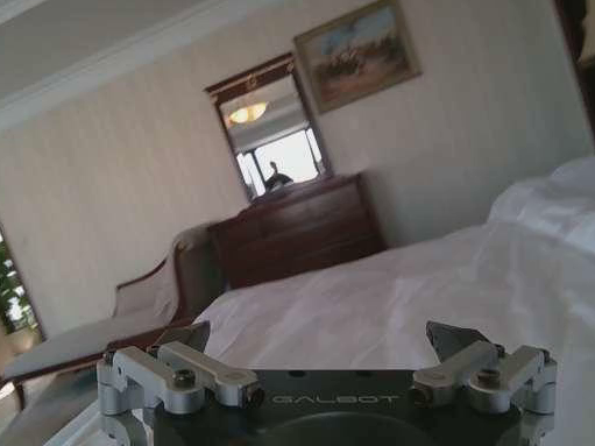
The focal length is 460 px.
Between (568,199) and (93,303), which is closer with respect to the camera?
(568,199)

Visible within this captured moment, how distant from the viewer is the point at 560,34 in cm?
306.6

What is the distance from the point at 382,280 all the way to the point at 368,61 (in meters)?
2.58

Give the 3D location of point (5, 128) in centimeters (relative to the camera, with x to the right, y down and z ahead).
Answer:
(-260.7, -84.2, 404.0)

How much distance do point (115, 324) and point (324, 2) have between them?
291.4cm

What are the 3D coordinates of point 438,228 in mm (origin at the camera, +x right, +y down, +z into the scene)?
(1055, 44, 3416)

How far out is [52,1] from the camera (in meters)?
2.77

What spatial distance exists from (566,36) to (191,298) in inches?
121.41

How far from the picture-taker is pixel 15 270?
4.22m

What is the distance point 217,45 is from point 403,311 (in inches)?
126.38

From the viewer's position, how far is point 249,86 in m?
3.49

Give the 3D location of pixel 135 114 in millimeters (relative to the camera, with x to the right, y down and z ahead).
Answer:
(-1342, -898, 3778)

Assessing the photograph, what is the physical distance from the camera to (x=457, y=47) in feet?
10.57

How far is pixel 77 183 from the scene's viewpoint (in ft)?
13.04

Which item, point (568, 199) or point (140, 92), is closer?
point (568, 199)

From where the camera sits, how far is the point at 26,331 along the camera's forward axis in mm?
4870

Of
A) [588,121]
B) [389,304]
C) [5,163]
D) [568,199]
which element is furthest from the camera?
[5,163]

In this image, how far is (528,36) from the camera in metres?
3.12

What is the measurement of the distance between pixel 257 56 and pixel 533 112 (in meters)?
2.05

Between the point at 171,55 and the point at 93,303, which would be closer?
the point at 171,55

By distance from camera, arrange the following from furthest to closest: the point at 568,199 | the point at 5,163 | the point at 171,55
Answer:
the point at 5,163 > the point at 171,55 > the point at 568,199

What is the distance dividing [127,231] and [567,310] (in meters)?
3.77

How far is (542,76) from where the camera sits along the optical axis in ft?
10.29
